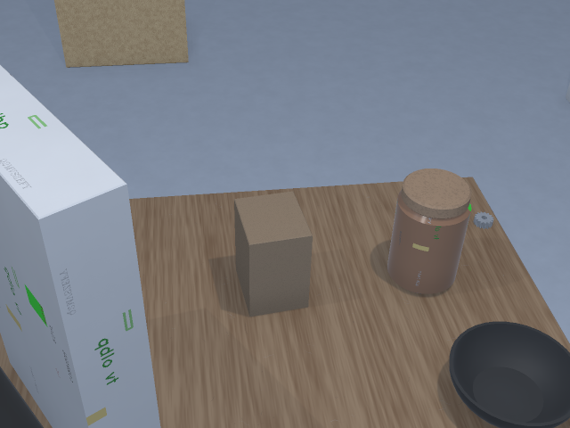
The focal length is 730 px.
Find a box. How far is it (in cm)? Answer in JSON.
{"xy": [272, 252], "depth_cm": 69.5}
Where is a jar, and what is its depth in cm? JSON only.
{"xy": [429, 230], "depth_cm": 71.3}
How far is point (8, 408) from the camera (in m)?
0.297
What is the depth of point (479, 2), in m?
3.370
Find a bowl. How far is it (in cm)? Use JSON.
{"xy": [512, 375], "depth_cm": 68.6}
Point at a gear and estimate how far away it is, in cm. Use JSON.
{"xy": [483, 220], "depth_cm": 86.1}
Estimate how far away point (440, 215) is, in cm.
70.4
